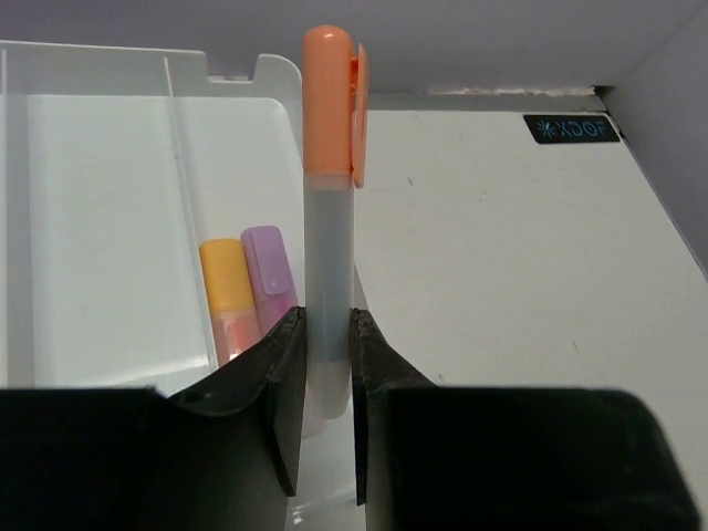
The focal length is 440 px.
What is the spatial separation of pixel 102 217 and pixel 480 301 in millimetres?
237

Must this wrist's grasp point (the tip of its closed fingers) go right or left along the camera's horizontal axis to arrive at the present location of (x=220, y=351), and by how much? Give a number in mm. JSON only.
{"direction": "left", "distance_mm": 57}

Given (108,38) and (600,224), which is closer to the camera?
(108,38)

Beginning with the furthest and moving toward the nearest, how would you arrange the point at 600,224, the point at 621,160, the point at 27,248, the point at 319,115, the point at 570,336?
the point at 621,160
the point at 600,224
the point at 570,336
the point at 27,248
the point at 319,115

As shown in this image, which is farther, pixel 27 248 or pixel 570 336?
pixel 570 336

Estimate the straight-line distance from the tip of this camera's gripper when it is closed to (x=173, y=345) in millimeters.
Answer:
112

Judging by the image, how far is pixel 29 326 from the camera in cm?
20.5

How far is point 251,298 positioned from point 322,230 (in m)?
0.117

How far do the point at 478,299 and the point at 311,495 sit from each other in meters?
0.162

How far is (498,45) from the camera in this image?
363mm

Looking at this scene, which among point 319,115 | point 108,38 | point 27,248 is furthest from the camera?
point 108,38

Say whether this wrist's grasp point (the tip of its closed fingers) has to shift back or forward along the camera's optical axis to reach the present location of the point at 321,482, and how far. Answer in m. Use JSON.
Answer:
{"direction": "forward", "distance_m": 0.065}

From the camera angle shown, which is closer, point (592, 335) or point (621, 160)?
point (592, 335)

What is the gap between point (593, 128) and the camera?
0.414 metres

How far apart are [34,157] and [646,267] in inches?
17.43

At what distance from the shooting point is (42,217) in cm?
22.9

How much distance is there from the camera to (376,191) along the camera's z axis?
12.04 inches

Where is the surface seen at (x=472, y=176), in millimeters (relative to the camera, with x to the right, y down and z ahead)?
(100, -73, 341)

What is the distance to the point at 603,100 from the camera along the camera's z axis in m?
0.487

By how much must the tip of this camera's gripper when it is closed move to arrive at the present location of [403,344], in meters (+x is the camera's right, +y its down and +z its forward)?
(0.040, 0.028, 0.113)

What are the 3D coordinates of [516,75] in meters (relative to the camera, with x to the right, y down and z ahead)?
(0.161, -0.183, 0.407)

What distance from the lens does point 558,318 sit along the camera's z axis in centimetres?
30.6

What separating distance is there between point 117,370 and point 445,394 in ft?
0.706

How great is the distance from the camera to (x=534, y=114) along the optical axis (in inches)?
15.63

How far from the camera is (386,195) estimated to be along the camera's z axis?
0.307m

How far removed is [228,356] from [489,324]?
0.556 ft

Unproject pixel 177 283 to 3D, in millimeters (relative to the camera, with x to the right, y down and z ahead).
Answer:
(-91, 8, 236)
